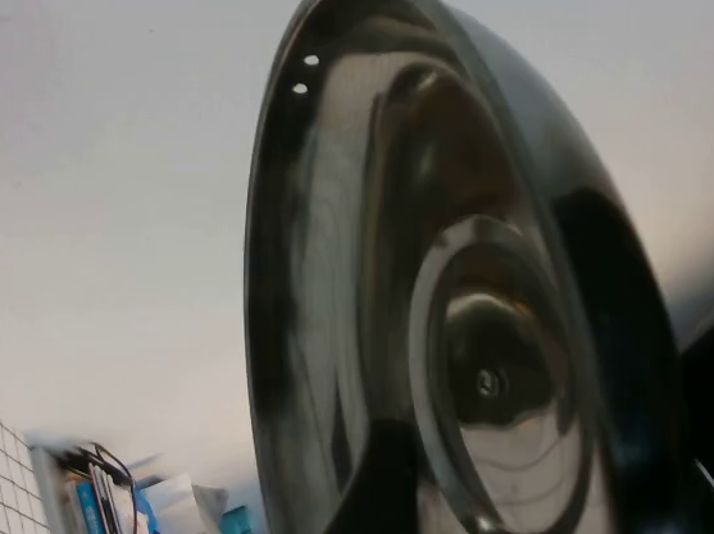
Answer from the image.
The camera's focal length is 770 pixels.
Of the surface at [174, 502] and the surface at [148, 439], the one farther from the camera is the surface at [174, 502].
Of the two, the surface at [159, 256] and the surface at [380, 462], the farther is the surface at [159, 256].
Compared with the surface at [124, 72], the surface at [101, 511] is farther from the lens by 0.560m.
